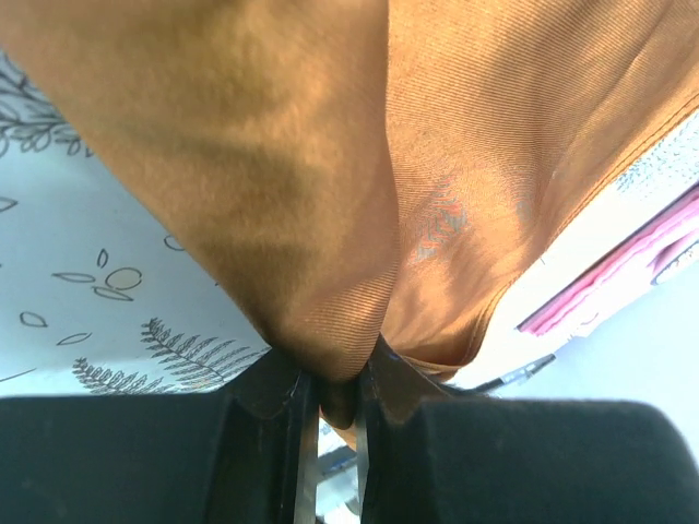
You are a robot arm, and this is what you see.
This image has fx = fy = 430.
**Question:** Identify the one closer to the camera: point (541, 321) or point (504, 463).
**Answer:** Point (504, 463).

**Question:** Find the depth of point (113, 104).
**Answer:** 6.2 cm.

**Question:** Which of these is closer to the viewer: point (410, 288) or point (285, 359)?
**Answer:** Point (285, 359).

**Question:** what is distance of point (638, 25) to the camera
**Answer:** 12.1 cm.

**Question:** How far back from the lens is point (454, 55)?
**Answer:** 9.3 cm.

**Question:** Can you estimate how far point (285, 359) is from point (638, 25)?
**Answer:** 13.5 cm.

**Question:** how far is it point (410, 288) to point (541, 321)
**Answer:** 24.5 cm.

